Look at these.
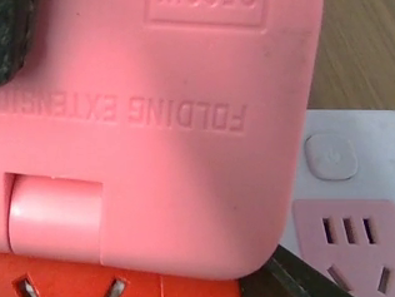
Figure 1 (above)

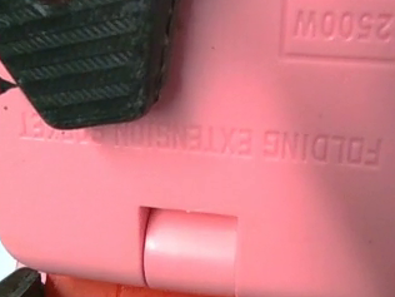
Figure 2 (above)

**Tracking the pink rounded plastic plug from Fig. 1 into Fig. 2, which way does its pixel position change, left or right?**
Right

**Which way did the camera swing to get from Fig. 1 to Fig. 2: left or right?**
Left

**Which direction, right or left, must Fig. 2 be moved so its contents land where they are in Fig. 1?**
Left

